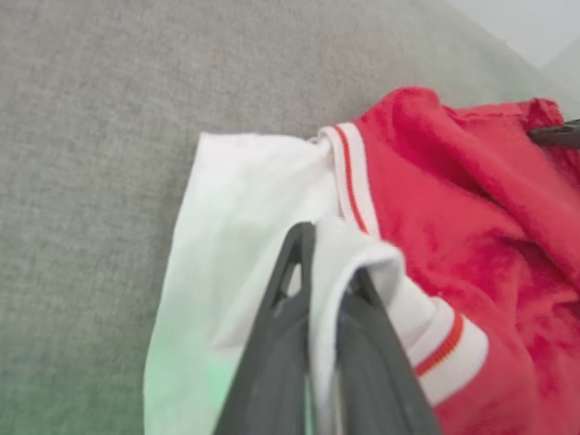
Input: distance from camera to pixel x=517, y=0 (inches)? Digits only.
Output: 23.8
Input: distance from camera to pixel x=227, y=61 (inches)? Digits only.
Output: 6.8
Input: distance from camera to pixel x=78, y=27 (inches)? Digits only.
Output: 5.7
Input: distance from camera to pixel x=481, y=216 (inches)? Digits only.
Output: 8.3
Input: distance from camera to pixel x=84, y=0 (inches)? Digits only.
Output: 5.9
